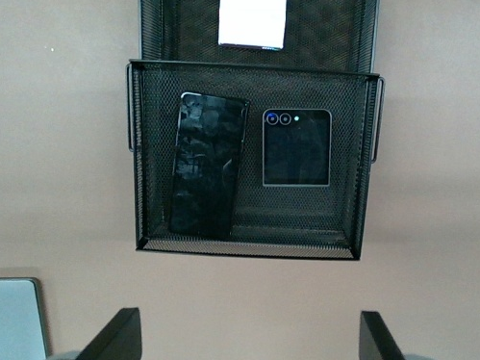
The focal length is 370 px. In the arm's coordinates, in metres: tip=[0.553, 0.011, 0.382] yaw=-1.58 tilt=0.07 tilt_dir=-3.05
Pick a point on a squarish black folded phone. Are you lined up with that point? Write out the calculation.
Squarish black folded phone: at (296, 147)
Where the gripper would land: (265, 189)
Gap right in the picture ≈ 0.035 m
Gap up in the picture ≈ 0.053 m
Picture right, in the arm's axes = (cos(yaw), sin(yaw)) = (cos(-1.58), sin(-1.58)) = (-0.009, -1.000)
Picture up, in the arm's axes = (-sin(yaw), cos(yaw)) = (1.000, -0.009)
Move = gap right × picture right + gap up × picture up = 0.035 × (-0.009, -1.000) + 0.053 × (1.000, -0.009) = (0.053, -0.035) m
New position = tip + move = (0.553, 0.011) + (0.053, -0.035) = (0.606, -0.024) m
Length of the move = √(0.053² + (-0.035)²) = 0.064 m
Lined up (within 0.02 m)? 0.064 ≥ 0.02, so no
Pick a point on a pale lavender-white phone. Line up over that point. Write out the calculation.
Pale lavender-white phone: at (254, 6)
Where the gripper would land: (265, 189)
Gap right in the picture ≈ -0.010 m
Gap up in the picture ≈ 0.211 m
Picture right, in the arm's axes = (cos(yaw), sin(yaw)) = (cos(-1.58), sin(-1.58)) = (-0.009, -1.000)
Picture up, in the arm's axes = (-sin(yaw), cos(yaw)) = (1.000, -0.009)
Move = gap right × picture right + gap up × picture up = -0.010 × (-0.009, -1.000) + 0.211 × (1.000, -0.009) = (0.211, 0.008) m
New position = tip + move = (0.553, 0.011) + (0.211, 0.008) = (0.764, 0.019) m
Length of the move = √(0.211² + 0.008²) = 0.211 m
Lined up already (within 0.02 m)? 0.211 ≥ 0.02, so no
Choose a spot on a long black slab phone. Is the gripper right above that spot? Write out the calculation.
Long black slab phone: at (206, 164)
Where the gripper would land: (265, 189)
Gap right in the picture ≈ -0.061 m
Gap up in the picture ≈ 0.037 m
Picture right, in the arm's axes = (cos(yaw), sin(yaw)) = (cos(-1.58), sin(-1.58)) = (-0.009, -1.000)
Picture up, in the arm's axes = (-sin(yaw), cos(yaw)) = (1.000, -0.009)
Move = gap right × picture right + gap up × picture up = -0.061 × (-0.009, -1.000) + 0.037 × (1.000, -0.009) = (0.038, 0.061) m
New position = tip + move = (0.553, 0.011) + (0.038, 0.061) = (0.591, 0.072) m
Length of the move = √(0.038² + 0.061²) = 0.072 m
Lined up (within 0.02 m)? 0.072 ≥ 0.02, so no
